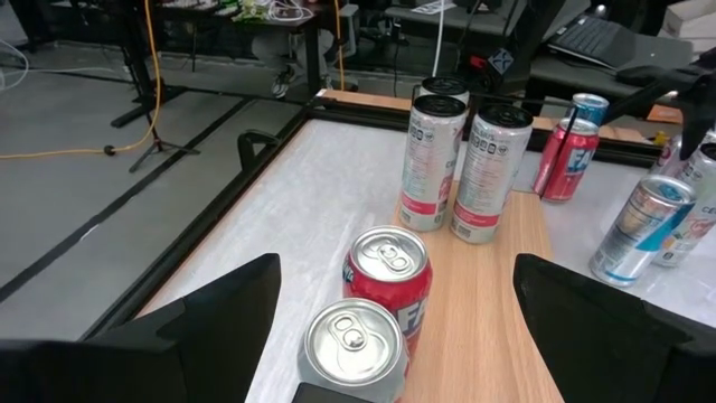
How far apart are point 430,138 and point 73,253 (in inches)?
76.61

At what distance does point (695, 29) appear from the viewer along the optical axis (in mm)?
2828

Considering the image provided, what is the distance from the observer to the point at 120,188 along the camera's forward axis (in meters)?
2.08

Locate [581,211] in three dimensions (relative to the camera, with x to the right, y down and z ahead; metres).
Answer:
(0.346, 0.009, 0.566)

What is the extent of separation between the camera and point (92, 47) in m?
4.08

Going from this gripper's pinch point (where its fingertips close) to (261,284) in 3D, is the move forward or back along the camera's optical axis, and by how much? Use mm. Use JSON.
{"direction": "back", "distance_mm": 20}

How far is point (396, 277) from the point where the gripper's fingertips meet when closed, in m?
0.13

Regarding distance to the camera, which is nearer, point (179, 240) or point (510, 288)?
point (510, 288)

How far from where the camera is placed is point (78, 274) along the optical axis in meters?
1.57

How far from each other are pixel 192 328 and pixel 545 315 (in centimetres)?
8.0

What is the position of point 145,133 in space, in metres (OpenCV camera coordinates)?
(-1.546, -0.515, 2.582)

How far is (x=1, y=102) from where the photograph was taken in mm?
2931

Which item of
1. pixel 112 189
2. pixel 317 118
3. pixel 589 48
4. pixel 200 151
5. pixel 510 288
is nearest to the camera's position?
pixel 510 288

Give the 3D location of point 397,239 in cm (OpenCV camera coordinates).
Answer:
(2.7, 2.5, 26.6)

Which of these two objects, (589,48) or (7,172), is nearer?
(589,48)

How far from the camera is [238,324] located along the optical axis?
0.08 meters

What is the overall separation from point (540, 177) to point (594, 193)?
11.4cm

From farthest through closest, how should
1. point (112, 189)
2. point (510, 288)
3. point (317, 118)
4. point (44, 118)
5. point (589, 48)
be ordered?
point (44, 118)
point (112, 189)
point (589, 48)
point (317, 118)
point (510, 288)

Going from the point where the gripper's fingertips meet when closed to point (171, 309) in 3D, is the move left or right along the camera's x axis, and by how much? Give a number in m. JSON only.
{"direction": "left", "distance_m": 0.047}

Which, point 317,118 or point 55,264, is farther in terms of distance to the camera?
point 55,264

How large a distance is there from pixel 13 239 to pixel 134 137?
3.443 feet

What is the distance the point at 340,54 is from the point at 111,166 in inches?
65.57

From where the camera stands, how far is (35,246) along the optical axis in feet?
5.57

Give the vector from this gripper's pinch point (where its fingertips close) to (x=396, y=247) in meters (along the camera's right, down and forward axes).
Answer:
(0.015, 0.011, 0.150)

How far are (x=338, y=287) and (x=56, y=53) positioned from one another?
511.5cm

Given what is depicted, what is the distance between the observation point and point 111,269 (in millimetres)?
1601

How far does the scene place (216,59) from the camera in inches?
145.84
